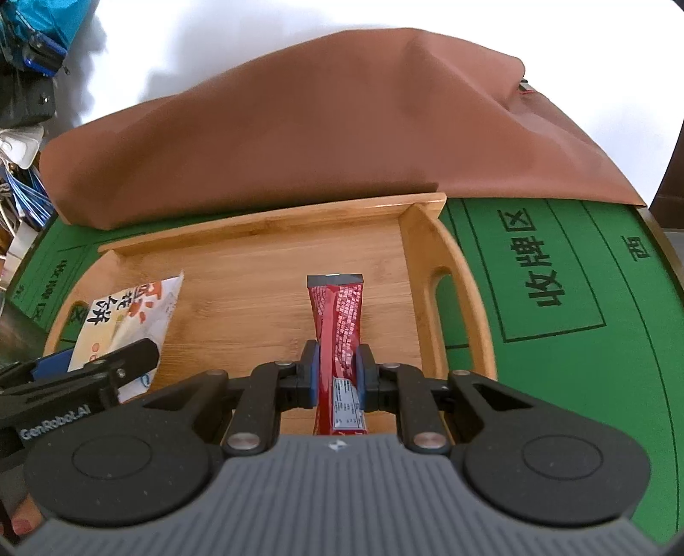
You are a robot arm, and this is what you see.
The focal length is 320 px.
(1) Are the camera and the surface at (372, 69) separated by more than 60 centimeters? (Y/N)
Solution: N
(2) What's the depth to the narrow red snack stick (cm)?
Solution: 15.4 centimeters
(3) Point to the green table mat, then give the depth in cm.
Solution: (577, 342), 18.3 centimeters
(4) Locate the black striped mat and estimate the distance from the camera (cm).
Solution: No black striped mat in this image
